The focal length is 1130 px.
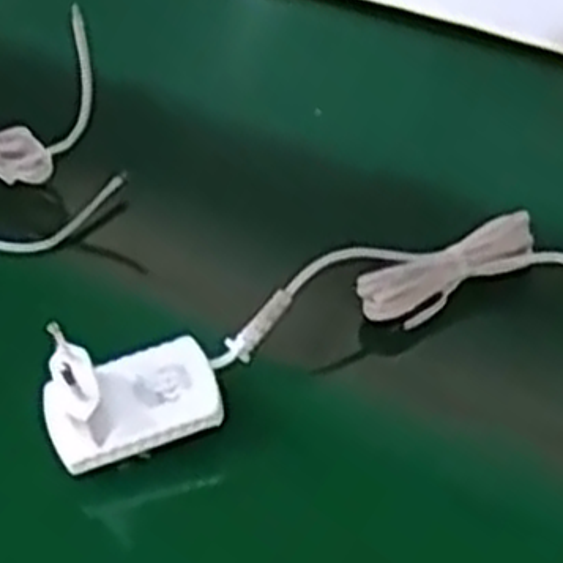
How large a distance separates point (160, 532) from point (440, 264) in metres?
0.152

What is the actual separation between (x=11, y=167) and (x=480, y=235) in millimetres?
206

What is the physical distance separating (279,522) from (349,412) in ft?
0.180

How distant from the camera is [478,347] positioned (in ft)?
1.622

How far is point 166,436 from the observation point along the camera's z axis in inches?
15.72

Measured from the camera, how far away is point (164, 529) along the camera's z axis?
17.20 inches

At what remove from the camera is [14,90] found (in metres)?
0.700

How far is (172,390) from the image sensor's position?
409mm

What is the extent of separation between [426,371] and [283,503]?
0.088m

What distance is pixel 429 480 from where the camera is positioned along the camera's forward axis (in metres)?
0.493

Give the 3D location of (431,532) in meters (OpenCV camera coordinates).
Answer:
(0.066, 0.111, 0.490)

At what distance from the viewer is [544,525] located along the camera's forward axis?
1.650 ft

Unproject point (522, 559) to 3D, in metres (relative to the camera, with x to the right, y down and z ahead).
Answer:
(0.109, 0.125, 0.497)

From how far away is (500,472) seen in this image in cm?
50.3

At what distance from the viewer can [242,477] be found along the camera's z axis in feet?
1.474

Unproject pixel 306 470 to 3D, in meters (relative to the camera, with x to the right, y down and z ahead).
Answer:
(0.010, 0.078, 0.466)

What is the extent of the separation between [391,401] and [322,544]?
69mm
